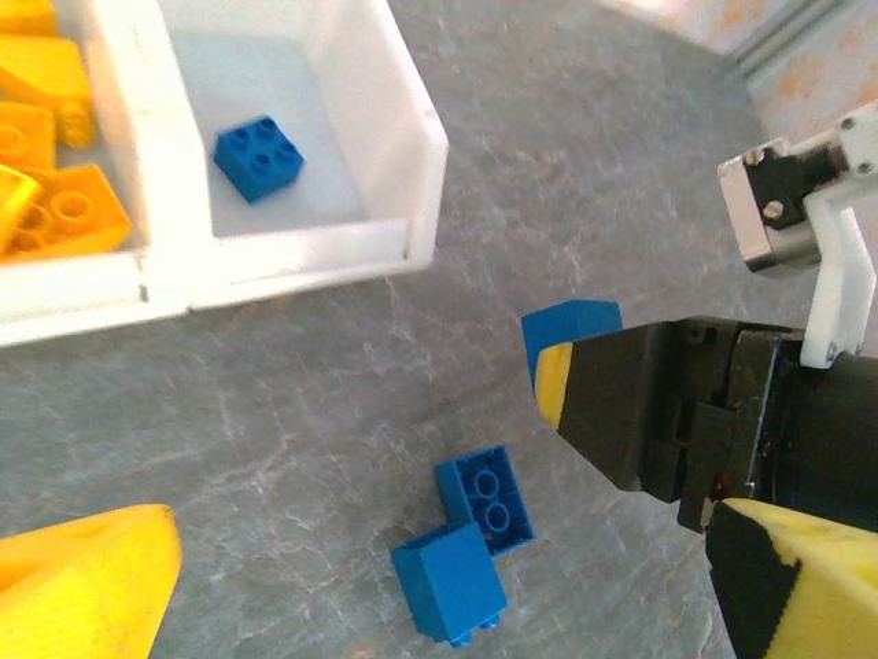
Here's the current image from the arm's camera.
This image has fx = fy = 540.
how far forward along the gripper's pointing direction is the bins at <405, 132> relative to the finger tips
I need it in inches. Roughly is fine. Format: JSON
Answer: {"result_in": 8}
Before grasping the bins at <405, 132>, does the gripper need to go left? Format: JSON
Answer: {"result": true}
